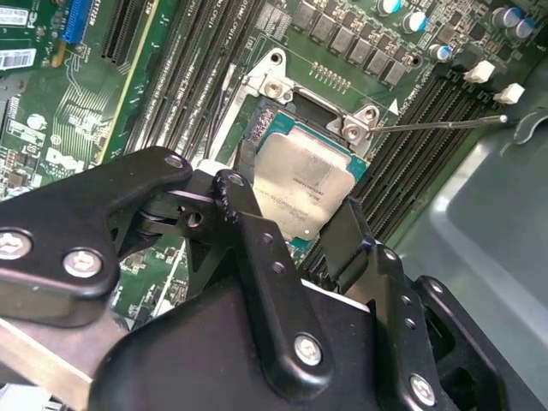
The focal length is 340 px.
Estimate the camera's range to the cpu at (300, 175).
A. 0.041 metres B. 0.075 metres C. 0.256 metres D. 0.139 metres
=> D. 0.139 metres
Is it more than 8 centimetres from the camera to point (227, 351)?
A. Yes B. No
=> B. No
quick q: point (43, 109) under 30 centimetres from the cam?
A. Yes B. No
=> A. Yes
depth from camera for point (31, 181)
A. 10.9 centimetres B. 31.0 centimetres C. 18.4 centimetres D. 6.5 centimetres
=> C. 18.4 centimetres
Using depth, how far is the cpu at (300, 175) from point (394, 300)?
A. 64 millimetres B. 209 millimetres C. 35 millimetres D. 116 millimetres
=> A. 64 millimetres
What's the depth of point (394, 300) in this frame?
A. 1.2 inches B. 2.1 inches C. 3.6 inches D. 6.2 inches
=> C. 3.6 inches
